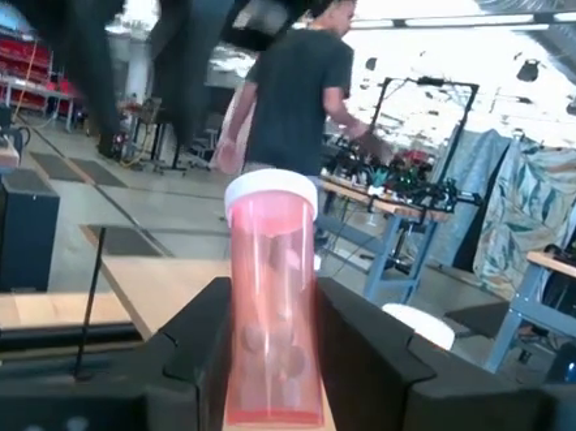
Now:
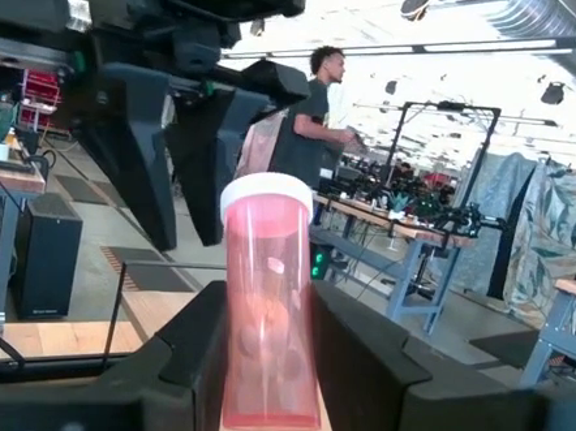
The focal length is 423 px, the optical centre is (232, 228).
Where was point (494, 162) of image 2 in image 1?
[470, 139]
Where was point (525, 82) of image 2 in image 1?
[502, 59]
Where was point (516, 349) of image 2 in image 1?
[488, 320]
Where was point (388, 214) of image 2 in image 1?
[368, 189]
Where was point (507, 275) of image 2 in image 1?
[478, 248]
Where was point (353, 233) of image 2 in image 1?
[333, 209]
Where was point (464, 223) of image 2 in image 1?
[441, 198]
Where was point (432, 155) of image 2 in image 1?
[410, 133]
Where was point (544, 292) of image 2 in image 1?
[514, 265]
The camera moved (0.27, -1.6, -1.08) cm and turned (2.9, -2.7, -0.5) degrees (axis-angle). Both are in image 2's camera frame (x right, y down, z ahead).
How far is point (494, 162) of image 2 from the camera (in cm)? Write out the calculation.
In image 1: (470, 139)
Lens distortion: small
Corrected for the turn = (470, 139) rotated by (-2.9, 2.7, 0.5) degrees = (495, 161)
Shift in x = 495 - 494 = 1 px, too small to triangulate
Depth by eye ≈ 388.9 cm
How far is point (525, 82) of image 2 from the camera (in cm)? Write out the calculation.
In image 1: (502, 59)
Lens distortion: small
Corrected for the turn = (502, 59) rotated by (-2.9, 2.7, 0.5) degrees = (527, 81)
Shift in x = 527 - 525 = 2 px, too small to triangulate
Depth by eye ≈ 399.4 cm
